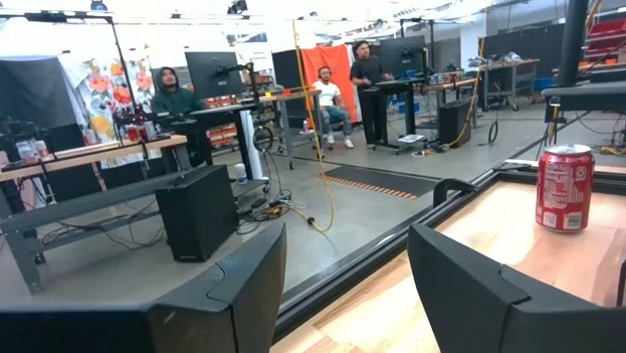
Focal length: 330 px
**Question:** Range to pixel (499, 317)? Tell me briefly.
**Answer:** It's about 0.06 m away.

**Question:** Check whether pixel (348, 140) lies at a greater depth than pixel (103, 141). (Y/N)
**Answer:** Y

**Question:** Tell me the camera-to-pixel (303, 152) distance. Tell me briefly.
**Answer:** The camera is 5.03 m from pixel (303, 152).

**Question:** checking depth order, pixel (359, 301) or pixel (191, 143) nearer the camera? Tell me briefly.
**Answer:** Closer: pixel (359, 301)

